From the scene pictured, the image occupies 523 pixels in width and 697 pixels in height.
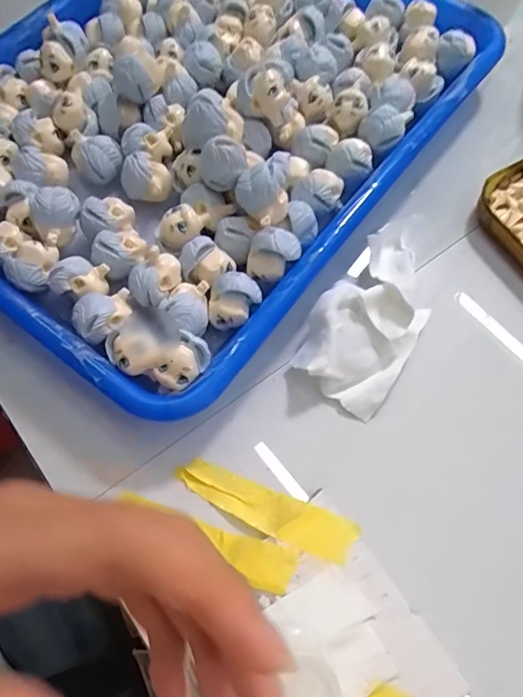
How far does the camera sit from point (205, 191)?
246 millimetres

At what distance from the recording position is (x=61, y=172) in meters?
0.258

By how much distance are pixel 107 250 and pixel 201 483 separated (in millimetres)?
121

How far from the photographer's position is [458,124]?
12.70 inches

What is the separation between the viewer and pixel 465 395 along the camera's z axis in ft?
0.811

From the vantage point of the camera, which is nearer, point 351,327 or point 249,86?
point 351,327

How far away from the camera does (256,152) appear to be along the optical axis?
0.896 ft

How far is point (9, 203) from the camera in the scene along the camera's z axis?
244mm

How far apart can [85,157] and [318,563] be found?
0.234 m

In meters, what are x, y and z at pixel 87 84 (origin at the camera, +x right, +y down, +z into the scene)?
(-0.103, -0.153, 0.283)

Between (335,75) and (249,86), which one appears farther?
(335,75)

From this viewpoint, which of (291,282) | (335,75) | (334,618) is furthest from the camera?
(335,75)

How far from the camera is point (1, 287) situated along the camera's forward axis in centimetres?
21.8

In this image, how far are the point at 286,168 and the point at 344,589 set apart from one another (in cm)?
20.8

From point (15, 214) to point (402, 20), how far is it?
0.881 ft

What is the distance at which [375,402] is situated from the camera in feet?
0.752

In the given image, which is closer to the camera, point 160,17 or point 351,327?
point 351,327

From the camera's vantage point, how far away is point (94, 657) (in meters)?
0.275

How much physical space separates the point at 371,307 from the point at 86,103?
199 millimetres

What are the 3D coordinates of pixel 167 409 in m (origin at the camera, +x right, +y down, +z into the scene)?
(-0.041, 0.027, 0.199)

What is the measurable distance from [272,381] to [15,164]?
7.33 inches

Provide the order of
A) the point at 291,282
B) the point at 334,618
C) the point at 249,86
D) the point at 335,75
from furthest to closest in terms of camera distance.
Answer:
the point at 335,75, the point at 249,86, the point at 291,282, the point at 334,618

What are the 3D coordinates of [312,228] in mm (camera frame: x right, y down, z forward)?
(25, -59, 248)
